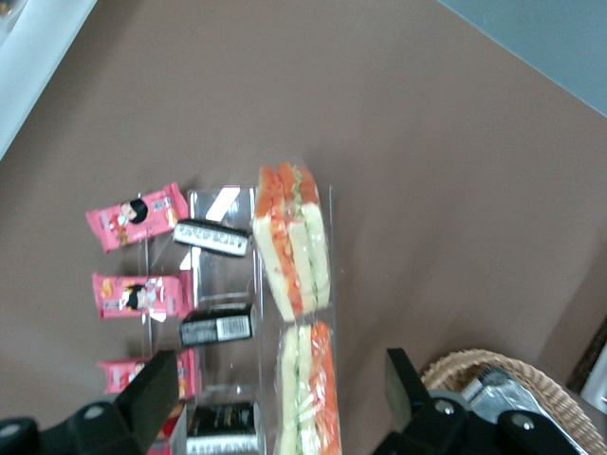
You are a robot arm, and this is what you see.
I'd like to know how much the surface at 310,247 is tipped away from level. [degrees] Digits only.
47
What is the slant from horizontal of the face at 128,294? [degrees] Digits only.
1
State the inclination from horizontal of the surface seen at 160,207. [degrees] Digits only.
4
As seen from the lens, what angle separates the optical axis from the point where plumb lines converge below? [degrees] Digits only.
3
